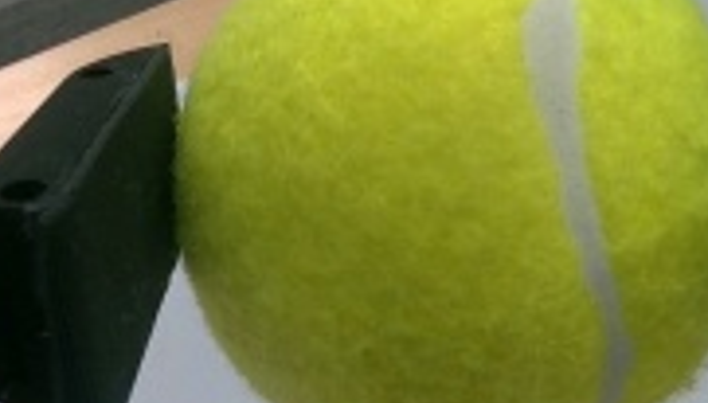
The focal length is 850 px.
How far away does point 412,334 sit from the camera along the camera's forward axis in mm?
68

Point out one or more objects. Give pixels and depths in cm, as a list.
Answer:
- held tennis ball (463, 181): 6.5 cm

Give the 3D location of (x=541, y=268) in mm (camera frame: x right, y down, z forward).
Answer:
(15, 5, 66)

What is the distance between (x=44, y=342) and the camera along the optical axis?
7.0 cm

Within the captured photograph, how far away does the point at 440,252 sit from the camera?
0.217 feet

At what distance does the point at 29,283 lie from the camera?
68 millimetres

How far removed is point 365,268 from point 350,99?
0.013m

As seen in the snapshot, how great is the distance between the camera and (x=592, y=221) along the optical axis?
6.6cm

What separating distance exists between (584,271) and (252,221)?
0.092ft

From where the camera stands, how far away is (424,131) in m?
0.065

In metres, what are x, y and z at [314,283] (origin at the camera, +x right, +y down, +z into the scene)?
(-0.003, 0.007, 0.071)

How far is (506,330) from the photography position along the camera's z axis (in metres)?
0.067

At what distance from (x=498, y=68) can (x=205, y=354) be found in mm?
281

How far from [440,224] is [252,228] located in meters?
0.017

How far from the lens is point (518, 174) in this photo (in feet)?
0.213
